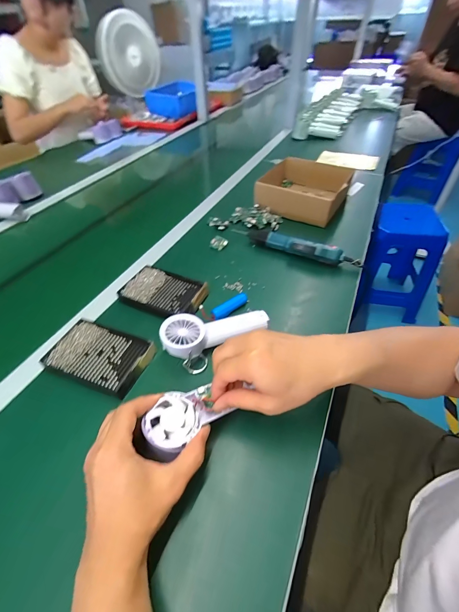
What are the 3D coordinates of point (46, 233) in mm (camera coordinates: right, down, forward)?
(-536, -211, 815)

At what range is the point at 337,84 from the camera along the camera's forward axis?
80.98 inches

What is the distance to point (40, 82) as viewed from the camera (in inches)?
45.64

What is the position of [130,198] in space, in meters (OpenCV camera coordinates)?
(-0.582, -0.634, 1.640)

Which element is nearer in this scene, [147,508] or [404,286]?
[147,508]

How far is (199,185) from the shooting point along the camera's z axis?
1713 millimetres

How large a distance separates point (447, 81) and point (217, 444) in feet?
8.28

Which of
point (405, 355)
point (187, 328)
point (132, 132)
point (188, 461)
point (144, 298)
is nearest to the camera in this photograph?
point (188, 461)

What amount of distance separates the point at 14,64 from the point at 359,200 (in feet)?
4.72

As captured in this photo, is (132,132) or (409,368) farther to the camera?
(132,132)

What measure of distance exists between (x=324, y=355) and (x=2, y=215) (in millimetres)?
857

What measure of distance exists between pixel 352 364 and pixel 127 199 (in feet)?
5.46

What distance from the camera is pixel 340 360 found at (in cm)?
28.5

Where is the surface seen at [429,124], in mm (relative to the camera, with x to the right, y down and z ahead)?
(1538, -1391, 2139)

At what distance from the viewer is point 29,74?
1.14 metres

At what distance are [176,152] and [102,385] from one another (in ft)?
4.71

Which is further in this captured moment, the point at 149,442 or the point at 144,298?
the point at 144,298

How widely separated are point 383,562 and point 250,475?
216 millimetres

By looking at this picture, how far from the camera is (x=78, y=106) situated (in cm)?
117.3

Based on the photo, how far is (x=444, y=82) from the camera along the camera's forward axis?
1.74 meters

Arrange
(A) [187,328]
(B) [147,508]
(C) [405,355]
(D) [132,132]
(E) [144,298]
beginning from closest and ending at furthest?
(B) [147,508] < (C) [405,355] < (A) [187,328] < (E) [144,298] < (D) [132,132]

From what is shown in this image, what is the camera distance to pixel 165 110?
4.614 ft

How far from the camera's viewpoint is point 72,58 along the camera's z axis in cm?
131.2
